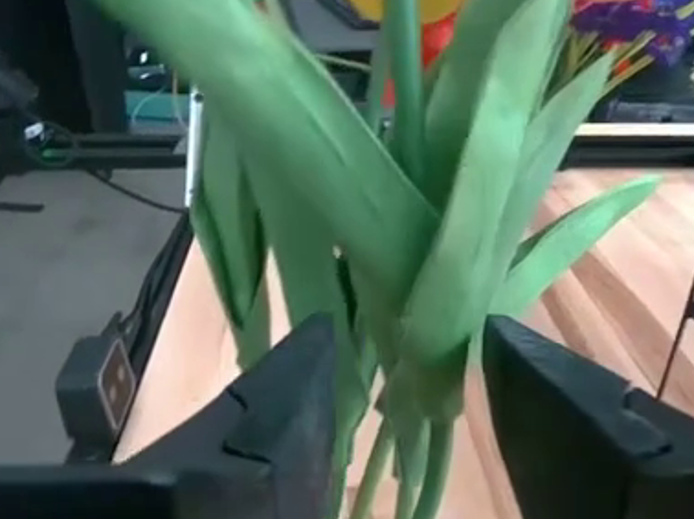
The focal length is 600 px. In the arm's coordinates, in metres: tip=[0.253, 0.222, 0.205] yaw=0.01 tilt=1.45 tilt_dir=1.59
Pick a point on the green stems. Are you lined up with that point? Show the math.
Green stems: at (406, 272)
Where the gripper would land if lowered vertically: (419, 333)
Gap right in the picture ≈ -0.003 m
Gap up in the picture ≈ 0.004 m
Picture right, in the arm's axes = (cos(yaw), sin(yaw)) = (cos(0.01), sin(0.01)) = (1.000, 0.010)
Picture up, in the arm's axes = (-sin(yaw), cos(yaw)) = (-0.010, 1.000)
Move = gap right × picture right + gap up × picture up = -0.003 × (1.000, 0.010) + 0.004 × (-0.010, 1.000) = (-0.003, 0.004) m
Target = tip + move = (0.253, 0.222) + (-0.003, 0.004) = (0.250, 0.226) m
Distance to move = √((-0.003)² + 0.004²) = 0.005 m
Lined up (within 0.02 m)? 0.005 < 0.02, so yes
